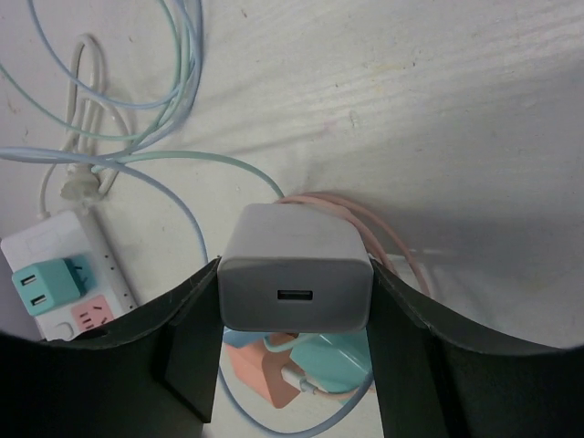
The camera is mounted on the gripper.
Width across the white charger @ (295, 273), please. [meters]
0.050 m.

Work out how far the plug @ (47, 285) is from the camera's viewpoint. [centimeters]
27.2 cm.

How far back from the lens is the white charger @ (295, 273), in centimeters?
11.5 cm.

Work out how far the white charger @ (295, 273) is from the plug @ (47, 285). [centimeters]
25.0 cm.

